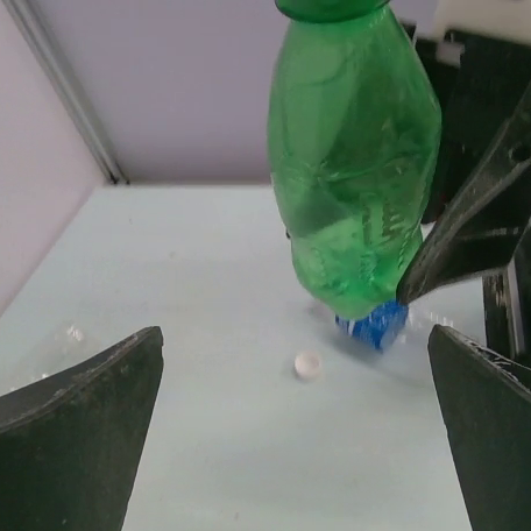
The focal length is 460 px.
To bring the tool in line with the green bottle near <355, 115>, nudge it right.
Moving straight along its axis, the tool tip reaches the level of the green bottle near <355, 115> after 4 cm.
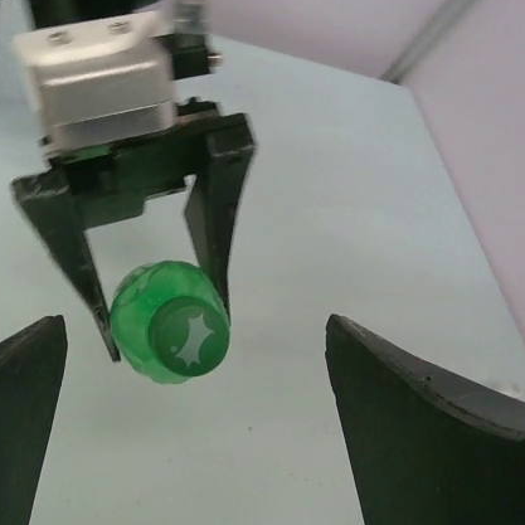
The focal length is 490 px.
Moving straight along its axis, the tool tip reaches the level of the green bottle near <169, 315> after 2 cm.
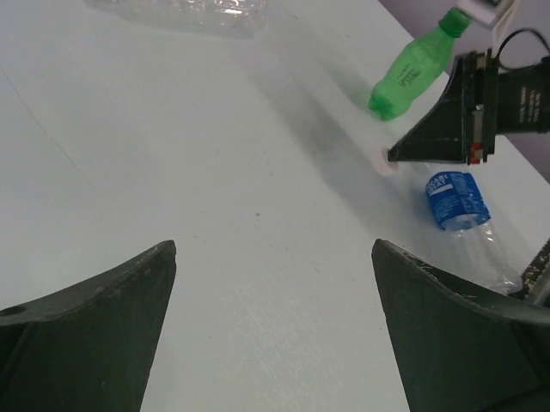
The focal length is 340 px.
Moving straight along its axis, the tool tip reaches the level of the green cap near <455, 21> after 33 cm.
